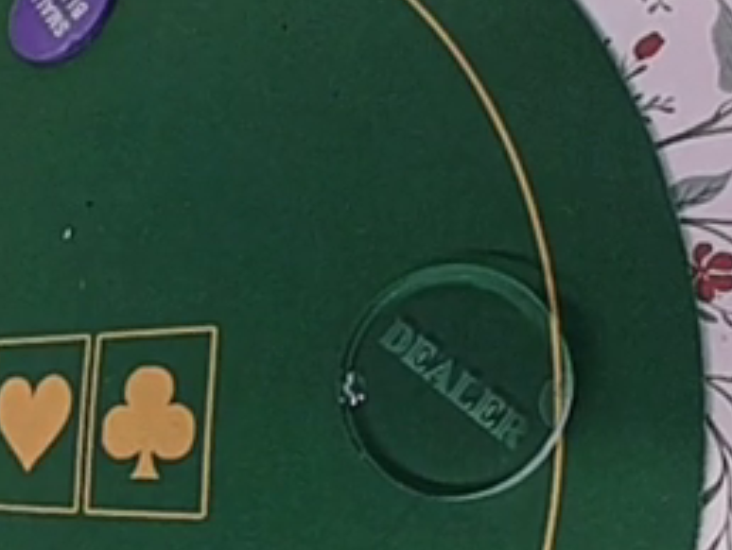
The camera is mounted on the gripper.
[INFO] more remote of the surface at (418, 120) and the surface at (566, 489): surface at (418, 120)
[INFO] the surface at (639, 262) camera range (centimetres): 24.1
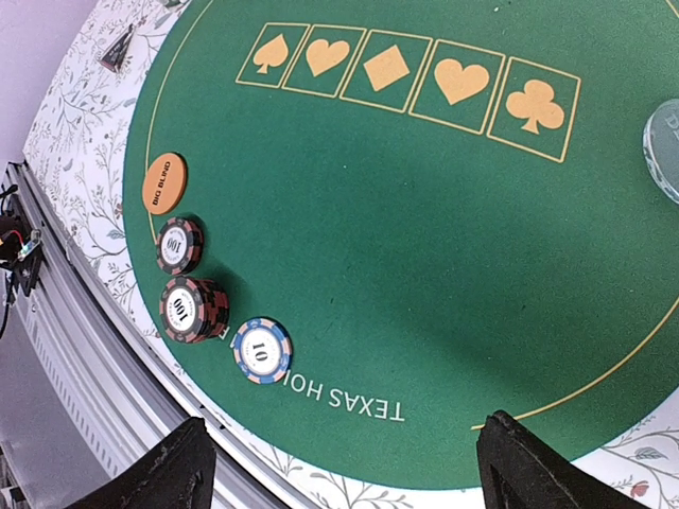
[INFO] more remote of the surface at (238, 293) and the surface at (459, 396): surface at (238, 293)
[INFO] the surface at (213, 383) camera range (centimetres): 22.0
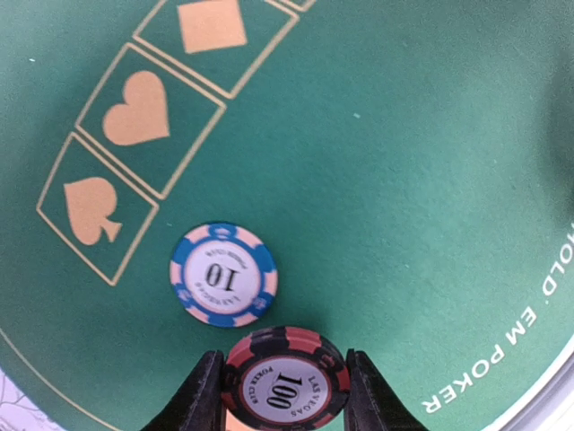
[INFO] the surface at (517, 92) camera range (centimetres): 10.0
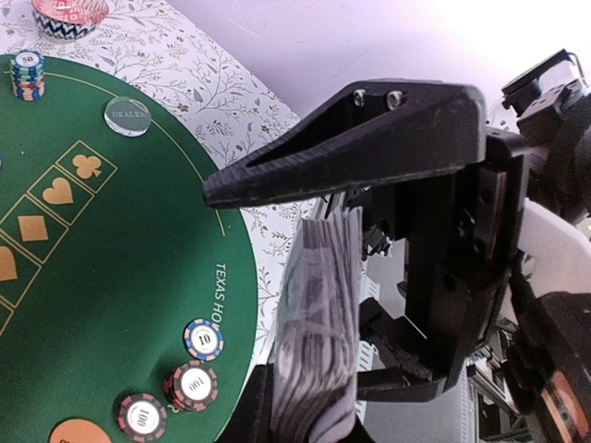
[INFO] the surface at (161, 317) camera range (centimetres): 25.4
